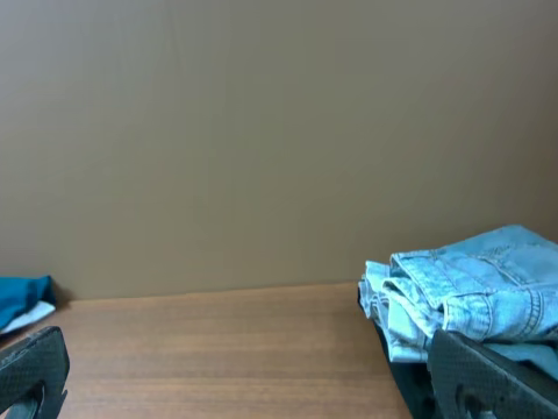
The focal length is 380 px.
The gap between the jaw tips and the jeans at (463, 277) is about forty-one centimetres.
